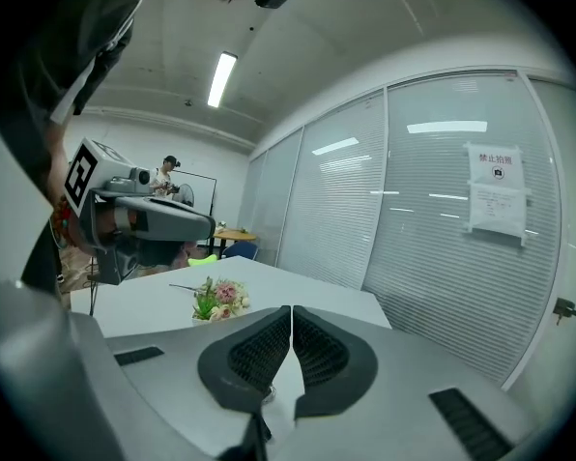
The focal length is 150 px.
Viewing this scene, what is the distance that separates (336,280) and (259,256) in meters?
1.47

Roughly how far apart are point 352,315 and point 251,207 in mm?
2626

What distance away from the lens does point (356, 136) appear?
106.8cm

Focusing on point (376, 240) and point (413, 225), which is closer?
point (413, 225)

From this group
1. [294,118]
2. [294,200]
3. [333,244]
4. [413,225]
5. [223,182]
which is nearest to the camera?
[413,225]

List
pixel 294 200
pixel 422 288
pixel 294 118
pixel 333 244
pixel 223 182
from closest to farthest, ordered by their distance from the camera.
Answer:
pixel 422 288
pixel 333 244
pixel 294 200
pixel 294 118
pixel 223 182

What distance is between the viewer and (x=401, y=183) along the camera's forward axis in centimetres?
76.6

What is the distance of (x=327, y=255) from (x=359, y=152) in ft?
2.93

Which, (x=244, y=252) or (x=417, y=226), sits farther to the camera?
(x=244, y=252)

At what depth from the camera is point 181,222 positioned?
12.5 cm

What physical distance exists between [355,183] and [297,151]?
3.422 ft

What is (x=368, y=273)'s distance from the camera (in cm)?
88.1

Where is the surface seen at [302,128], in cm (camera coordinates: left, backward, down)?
(-18.0, -173.5, -136.8)

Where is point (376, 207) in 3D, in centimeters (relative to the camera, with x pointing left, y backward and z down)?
(-59.2, -88.9, -16.0)

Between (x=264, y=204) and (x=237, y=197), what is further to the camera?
(x=237, y=197)

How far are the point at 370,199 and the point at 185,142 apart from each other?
391.9 cm

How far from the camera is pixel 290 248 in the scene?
64.05 inches

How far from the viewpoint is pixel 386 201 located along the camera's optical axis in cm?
84.4

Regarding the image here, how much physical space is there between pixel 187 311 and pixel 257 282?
363mm

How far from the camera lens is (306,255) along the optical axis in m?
1.40

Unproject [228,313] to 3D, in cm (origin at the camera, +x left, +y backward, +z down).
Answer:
(18.1, -38.8, 25.0)

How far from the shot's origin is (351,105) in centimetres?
111.9

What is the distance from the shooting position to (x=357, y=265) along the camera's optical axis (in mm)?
955
